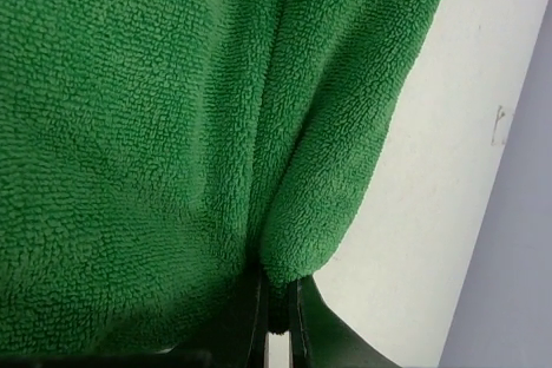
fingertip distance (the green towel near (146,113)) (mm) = 67
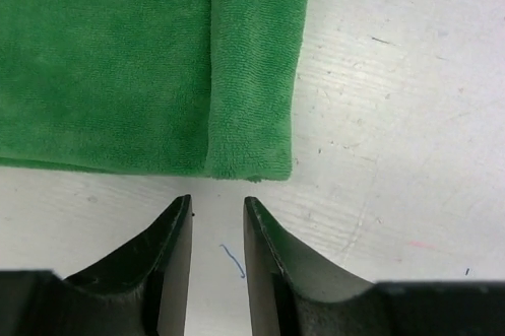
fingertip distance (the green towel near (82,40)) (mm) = 114
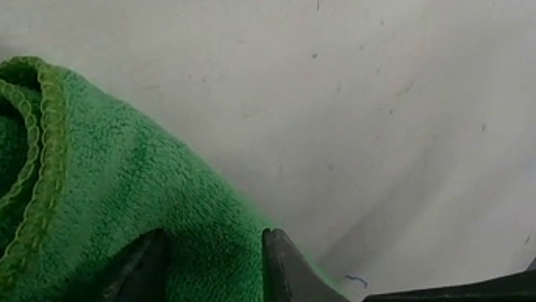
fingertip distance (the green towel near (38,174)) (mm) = 48
